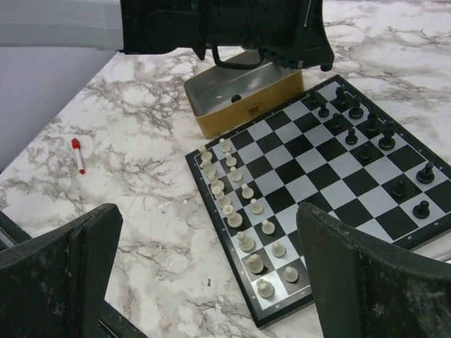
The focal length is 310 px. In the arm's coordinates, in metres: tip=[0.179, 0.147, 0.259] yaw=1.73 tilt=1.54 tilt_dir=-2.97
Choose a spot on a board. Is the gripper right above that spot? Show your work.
Board: at (300, 165)
Going straight down, the gripper lands at: (285, 317)
Error right in the image ≈ 0.048 m
Error up in the image ≈ 0.188 m
Image right, in the arm's axes = (cos(yaw), sin(yaw)) = (cos(1.73), sin(1.73)) = (-0.159, 0.987)
Image up, in the arm's axes = (-sin(yaw), cos(yaw)) = (-0.987, -0.159)
Move = error right * image right + error up * image up = 0.048 * (-0.159, 0.987) + 0.188 * (-0.987, -0.159) = (-0.193, 0.017) m
Goal = tip + move = (0.179, 0.147) + (-0.193, 0.017) = (-0.014, 0.164) m
Distance to move = sqrt((-0.193)^2 + 0.017^2) = 0.194 m
Lined up (within 0.02 m)? 0.194 >= 0.02, so no
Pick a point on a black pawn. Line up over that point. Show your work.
Black pawn: at (421, 209)
Going straight down, the gripper lands at: (285, 317)
Error right in the image ≈ 0.161 m
Error up in the image ≈ 0.091 m
Image right, in the arm's axes = (cos(yaw), sin(yaw)) = (cos(1.73), sin(1.73)) = (-0.159, 0.987)
Image up, in the arm's axes = (-sin(yaw), cos(yaw)) = (-0.987, -0.159)
Move = error right * image right + error up * image up = 0.161 * (-0.159, 0.987) + 0.091 * (-0.987, -0.159) = (-0.115, 0.144) m
Goal = tip + move = (0.179, 0.147) + (-0.115, 0.144) = (0.064, 0.291) m
Distance to move = sqrt((-0.115)^2 + 0.144^2) = 0.184 m
Lined up before moving (within 0.02 m)? 0.184 >= 0.02, so no
